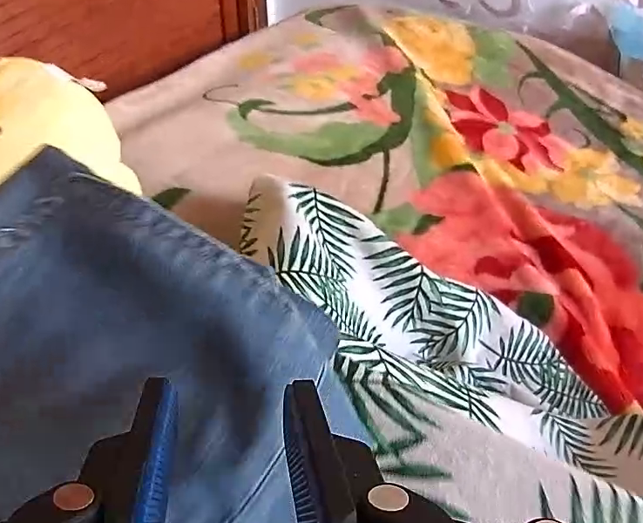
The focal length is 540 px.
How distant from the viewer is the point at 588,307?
0.556m

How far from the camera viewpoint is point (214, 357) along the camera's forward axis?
126 mm

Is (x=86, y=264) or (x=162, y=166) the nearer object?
(x=86, y=264)

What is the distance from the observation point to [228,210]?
56.2cm

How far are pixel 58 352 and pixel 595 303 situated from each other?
579 mm

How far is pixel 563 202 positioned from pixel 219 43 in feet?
2.331

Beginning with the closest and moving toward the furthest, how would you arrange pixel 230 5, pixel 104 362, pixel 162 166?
pixel 104 362, pixel 162 166, pixel 230 5

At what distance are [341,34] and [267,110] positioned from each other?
351mm

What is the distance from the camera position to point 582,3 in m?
1.440

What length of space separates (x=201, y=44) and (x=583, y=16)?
1242 mm

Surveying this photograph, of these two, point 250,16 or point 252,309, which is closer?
point 252,309

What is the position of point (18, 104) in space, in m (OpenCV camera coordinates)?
(-0.257, -0.139, 0.402)

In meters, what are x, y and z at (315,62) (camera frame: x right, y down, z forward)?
(-0.002, -0.327, 0.855)

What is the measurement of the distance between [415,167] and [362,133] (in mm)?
86

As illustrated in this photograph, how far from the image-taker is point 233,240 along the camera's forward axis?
0.538m

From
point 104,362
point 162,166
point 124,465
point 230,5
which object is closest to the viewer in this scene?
point 124,465

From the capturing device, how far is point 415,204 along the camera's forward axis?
66.3cm

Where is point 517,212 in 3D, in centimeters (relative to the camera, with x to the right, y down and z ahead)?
(25.7, -6.3, 67.3)

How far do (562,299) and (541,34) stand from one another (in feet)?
4.428

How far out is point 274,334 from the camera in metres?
0.130

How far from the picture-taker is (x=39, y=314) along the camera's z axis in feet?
0.436

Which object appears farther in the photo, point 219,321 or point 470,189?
point 470,189

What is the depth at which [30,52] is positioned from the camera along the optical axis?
628 millimetres
